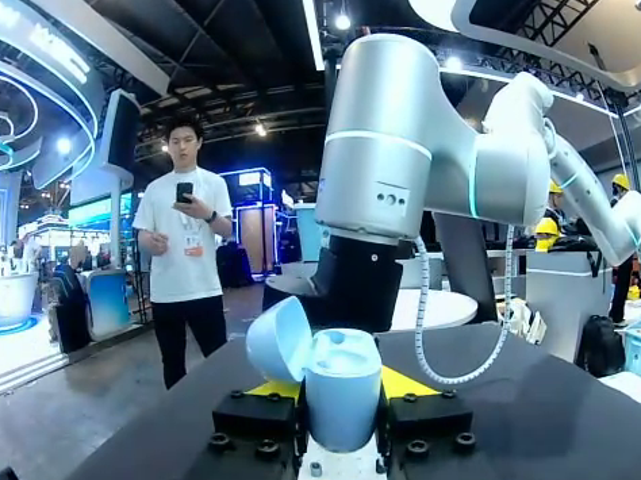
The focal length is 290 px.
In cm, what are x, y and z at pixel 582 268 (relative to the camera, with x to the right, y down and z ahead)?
(171.5, 14.9, 127.8)

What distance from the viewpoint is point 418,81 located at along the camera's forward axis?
0.20m

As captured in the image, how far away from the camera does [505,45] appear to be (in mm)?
1724

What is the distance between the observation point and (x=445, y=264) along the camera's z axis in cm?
136.2

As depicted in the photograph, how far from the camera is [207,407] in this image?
326 mm

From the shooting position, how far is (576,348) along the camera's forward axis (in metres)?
1.27

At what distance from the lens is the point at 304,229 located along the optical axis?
1513 millimetres

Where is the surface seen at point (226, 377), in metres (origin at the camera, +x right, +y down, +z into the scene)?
(-0.165, 0.231, 0.427)

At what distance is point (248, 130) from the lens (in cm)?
634.6

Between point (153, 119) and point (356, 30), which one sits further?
point (153, 119)

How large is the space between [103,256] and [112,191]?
86.0 centimetres

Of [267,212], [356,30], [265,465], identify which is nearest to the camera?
[265,465]

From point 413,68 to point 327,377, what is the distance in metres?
0.23

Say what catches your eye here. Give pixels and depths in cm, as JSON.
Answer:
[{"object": "case", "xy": [342, 396], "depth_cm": 9.0}]

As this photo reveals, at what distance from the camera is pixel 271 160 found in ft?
20.86

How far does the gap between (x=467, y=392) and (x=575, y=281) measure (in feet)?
5.84

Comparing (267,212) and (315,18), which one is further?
(267,212)

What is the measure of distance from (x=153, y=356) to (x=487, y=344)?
2660mm
